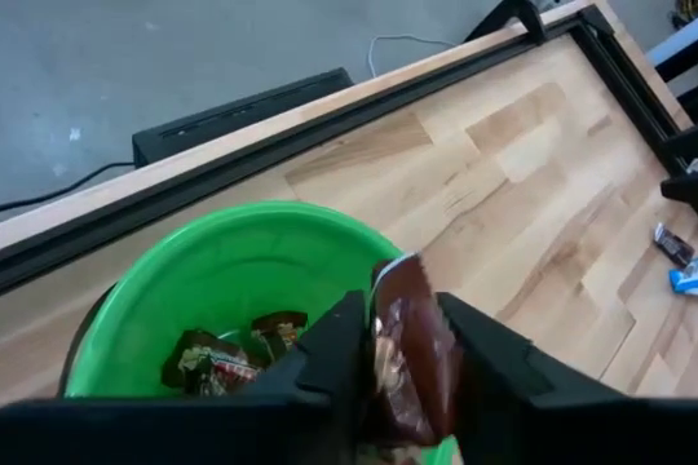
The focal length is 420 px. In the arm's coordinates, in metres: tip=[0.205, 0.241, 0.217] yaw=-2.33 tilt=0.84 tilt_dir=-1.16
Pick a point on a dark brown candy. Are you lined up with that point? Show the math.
Dark brown candy: pixel (407, 351)
Going straight down, the gripper lands at: (253, 377)
Error right in the image ≈ -0.010 m, after correcting for the viewing angle (in raw pixels, the point is right of the landing spot)
Error up in the image ≈ -0.014 m, after correcting for the viewing angle (in raw pixels, the point is above the landing spot)
Image right, in the arm's axes = (cos(yaw), sin(yaw)) = (cos(-2.33), sin(-2.33)) = (-0.688, -0.725)
Image up, in the arm's axes = (-sin(yaw), cos(yaw)) = (0.725, -0.688)
Move = error right × image right + error up × image up = -0.010 × (-0.688, -0.725) + (-0.014) × (0.725, -0.688) = (-0.003, 0.017) m
Target = tip + move = (0.205, 0.241) + (-0.003, 0.017) = (0.202, 0.258) m
Length of the move = √((-0.003)² + 0.017²) = 0.017 m
Lined up (within 0.02 m)? 0.017 < 0.02, so yes
